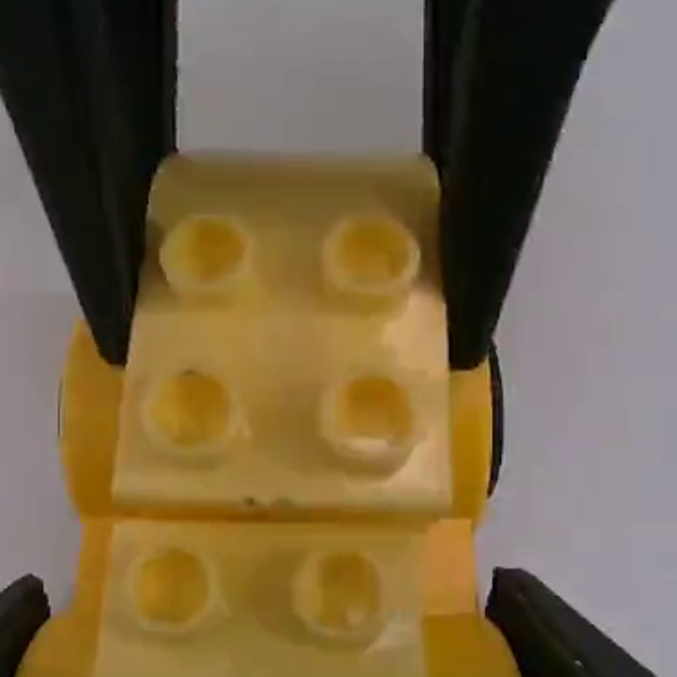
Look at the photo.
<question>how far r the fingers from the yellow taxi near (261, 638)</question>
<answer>3 centimeters.</answer>
